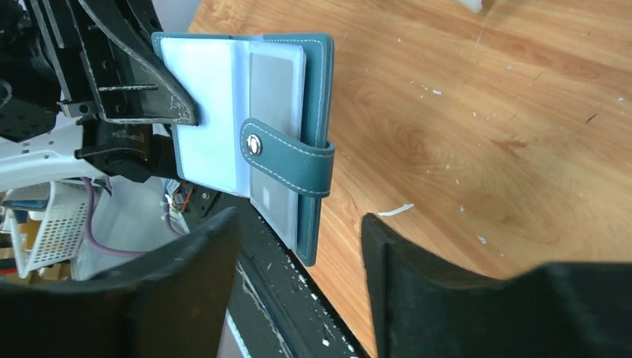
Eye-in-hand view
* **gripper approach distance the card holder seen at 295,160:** 0.6 cm
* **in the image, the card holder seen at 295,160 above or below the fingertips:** above
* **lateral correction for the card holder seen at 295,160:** left 0.1 cm
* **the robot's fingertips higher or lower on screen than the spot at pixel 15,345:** higher
